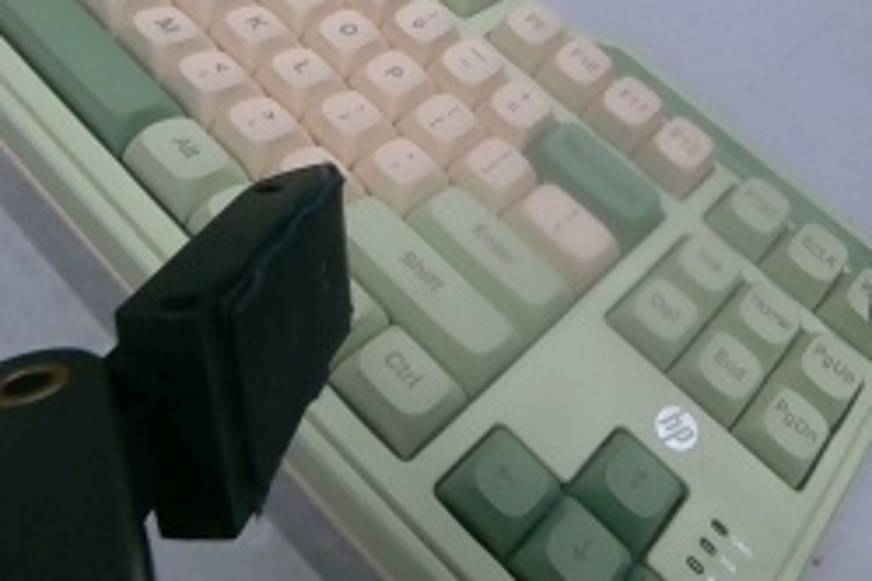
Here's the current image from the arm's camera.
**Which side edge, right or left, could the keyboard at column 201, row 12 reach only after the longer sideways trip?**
right

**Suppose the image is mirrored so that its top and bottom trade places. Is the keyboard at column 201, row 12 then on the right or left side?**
left

